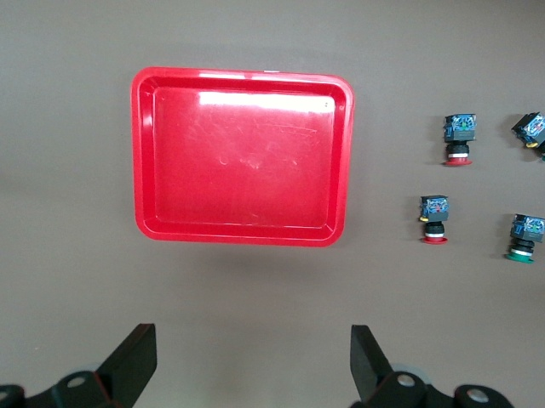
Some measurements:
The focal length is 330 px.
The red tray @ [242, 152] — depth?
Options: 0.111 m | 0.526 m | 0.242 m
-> 0.526 m
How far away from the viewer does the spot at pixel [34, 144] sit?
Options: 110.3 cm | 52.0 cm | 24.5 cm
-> 52.0 cm
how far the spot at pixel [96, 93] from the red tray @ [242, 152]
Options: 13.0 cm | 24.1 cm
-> 24.1 cm
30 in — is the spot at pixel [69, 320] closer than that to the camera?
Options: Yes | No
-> Yes
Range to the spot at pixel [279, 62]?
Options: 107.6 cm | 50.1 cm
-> 50.1 cm
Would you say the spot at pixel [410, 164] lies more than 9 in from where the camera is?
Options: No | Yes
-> Yes
